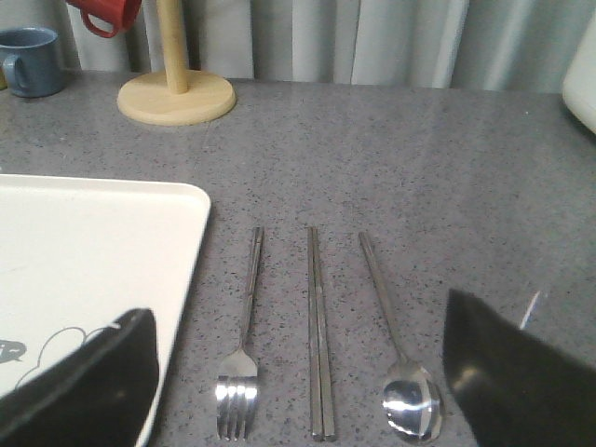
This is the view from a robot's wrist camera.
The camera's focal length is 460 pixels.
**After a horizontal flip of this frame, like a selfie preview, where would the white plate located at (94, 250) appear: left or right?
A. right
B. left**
A

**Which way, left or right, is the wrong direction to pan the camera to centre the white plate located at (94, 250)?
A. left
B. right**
B

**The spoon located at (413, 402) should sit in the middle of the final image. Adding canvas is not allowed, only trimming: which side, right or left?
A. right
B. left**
B

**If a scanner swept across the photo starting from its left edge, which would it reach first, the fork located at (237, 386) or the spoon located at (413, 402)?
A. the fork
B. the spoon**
A

